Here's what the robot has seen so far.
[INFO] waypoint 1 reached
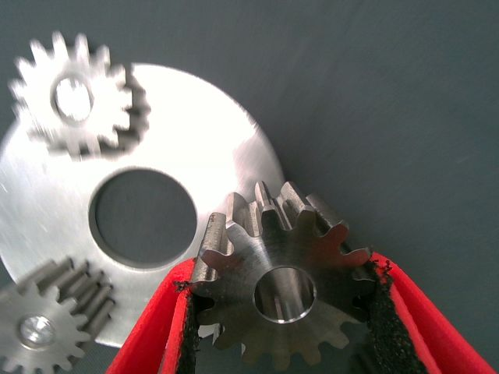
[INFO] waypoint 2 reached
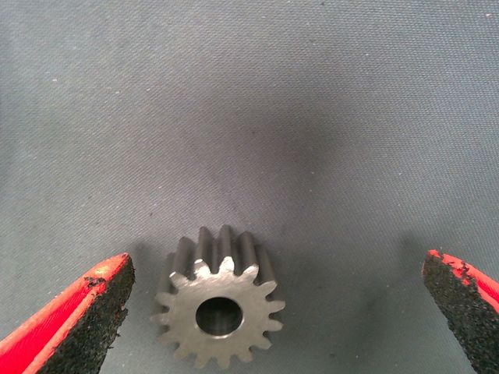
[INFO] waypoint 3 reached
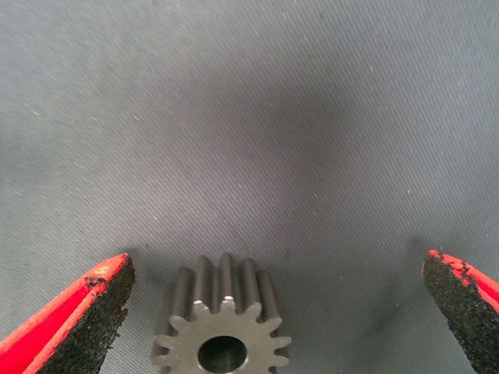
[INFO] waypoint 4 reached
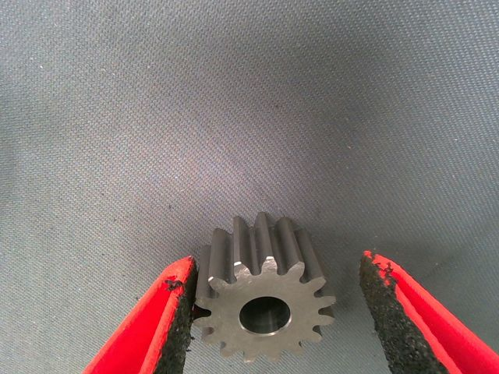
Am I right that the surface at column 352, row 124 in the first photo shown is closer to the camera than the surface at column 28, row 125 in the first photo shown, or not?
No.

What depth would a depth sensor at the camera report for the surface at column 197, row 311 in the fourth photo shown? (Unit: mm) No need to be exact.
83

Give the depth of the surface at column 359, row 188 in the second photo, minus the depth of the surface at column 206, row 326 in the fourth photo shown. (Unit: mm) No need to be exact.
33

